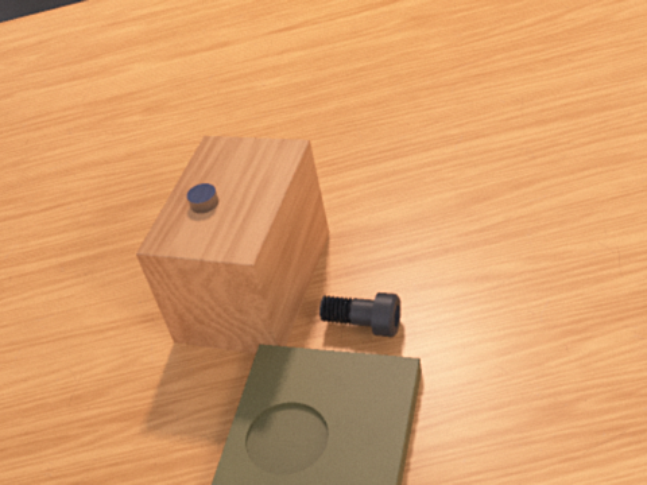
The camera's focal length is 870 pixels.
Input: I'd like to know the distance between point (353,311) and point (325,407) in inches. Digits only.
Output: 2.4
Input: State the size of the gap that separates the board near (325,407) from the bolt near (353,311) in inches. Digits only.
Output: 0.6
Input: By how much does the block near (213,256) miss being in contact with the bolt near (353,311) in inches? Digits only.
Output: 0.7
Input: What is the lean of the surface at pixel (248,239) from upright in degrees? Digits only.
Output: 90
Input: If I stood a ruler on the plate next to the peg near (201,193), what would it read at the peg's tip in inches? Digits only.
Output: 0.3
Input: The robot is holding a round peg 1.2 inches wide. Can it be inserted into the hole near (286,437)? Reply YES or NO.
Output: YES
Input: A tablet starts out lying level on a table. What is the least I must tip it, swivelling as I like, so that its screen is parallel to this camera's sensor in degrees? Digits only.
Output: 47
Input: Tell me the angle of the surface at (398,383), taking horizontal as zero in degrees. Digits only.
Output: 0
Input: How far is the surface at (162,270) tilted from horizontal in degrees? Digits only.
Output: 90
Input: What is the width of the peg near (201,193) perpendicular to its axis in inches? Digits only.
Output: 0.7
